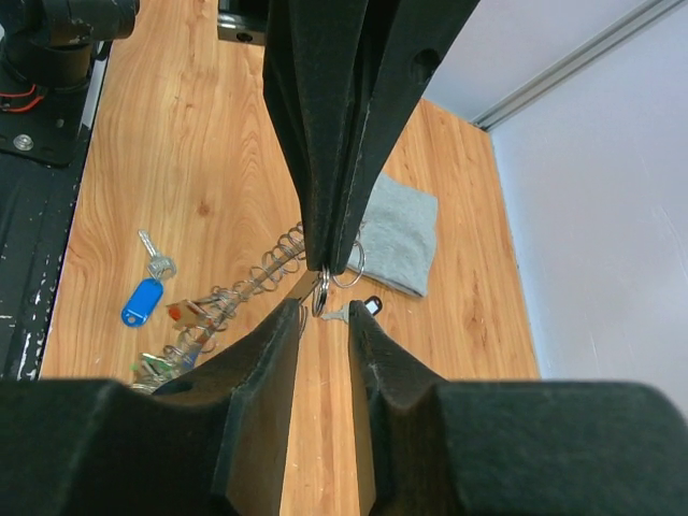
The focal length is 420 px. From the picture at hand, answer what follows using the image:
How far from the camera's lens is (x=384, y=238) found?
0.550 meters

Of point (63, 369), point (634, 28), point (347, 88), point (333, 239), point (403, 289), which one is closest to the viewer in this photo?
point (347, 88)

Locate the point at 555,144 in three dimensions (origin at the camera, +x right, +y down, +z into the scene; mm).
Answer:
(412, -213, 798)

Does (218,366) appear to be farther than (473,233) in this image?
No

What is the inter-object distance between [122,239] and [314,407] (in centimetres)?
25.7

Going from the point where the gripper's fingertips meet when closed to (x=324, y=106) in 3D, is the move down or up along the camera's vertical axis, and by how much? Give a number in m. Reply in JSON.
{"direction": "up", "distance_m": 0.061}

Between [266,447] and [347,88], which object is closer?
[266,447]

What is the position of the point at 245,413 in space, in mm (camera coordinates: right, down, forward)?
(-16, 26, 70)

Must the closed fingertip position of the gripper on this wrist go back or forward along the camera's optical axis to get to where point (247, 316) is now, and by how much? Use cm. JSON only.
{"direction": "forward", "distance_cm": 28.8}

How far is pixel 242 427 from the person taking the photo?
0.068 metres

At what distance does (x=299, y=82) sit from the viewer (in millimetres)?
112

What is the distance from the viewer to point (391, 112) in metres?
0.120

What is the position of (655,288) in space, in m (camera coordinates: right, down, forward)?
(0.473, 0.050, 0.622)

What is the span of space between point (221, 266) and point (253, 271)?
0.108ft

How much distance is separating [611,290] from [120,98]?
2.434 feet

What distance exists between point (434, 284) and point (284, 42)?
0.534 metres

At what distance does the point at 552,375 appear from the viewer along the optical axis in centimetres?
71.7

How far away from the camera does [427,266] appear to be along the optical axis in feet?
1.963

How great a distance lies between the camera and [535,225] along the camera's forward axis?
0.799 metres

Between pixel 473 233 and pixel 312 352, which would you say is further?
pixel 473 233

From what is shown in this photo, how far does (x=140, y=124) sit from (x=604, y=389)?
489mm

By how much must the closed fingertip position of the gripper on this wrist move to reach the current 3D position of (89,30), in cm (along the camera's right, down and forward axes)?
(-18.4, -19.0, 16.5)

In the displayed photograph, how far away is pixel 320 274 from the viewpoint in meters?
0.156

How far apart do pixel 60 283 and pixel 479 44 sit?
2.460 feet

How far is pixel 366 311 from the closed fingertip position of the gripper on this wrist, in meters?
0.022

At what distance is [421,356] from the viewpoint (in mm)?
565

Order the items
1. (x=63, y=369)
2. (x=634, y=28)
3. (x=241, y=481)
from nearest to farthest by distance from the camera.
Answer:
(x=241, y=481) < (x=63, y=369) < (x=634, y=28)
